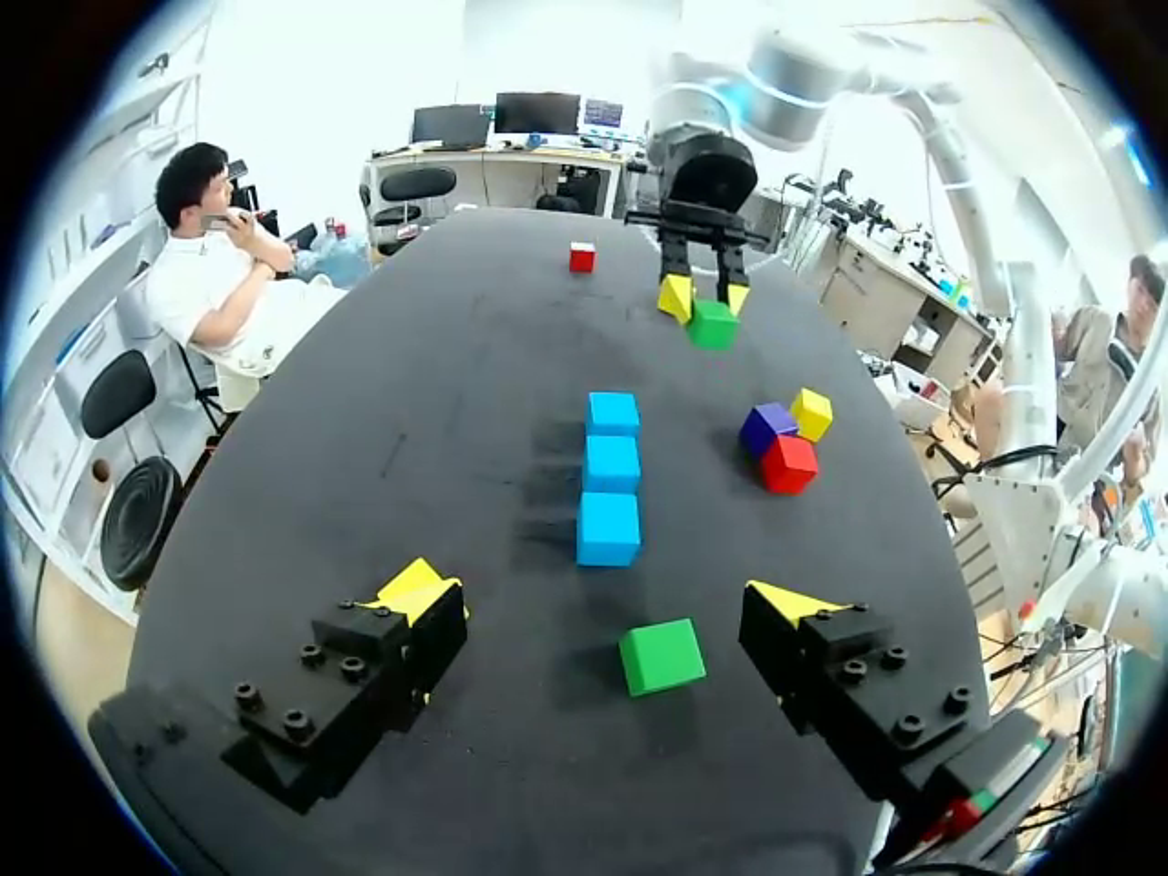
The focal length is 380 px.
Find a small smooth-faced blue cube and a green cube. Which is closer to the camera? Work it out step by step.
Small smooth-faced blue cube: at (610, 457), depth ≈ 22.3 cm
Green cube: at (659, 656), depth ≈ 15.1 cm
Compare the depths: 15.1 < 22.3
Closer to the camera: green cube
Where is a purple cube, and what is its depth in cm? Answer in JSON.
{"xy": [769, 420], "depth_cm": 26.9}
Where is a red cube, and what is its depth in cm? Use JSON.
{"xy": [789, 464], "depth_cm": 24.2}
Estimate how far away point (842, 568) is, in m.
0.23
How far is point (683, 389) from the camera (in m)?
0.33
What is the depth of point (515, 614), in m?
0.18
